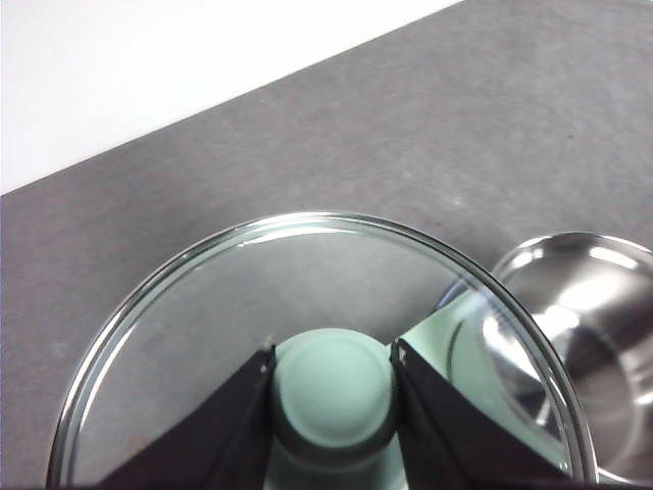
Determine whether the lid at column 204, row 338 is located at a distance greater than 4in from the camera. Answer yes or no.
Yes.
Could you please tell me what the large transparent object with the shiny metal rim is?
A glass lid.
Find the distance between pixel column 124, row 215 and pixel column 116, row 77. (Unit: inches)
5.4in.
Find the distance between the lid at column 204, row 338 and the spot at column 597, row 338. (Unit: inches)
12.5in.
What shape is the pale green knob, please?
Round.
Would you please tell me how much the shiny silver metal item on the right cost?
Sorry, I can't tell its price from a photo.
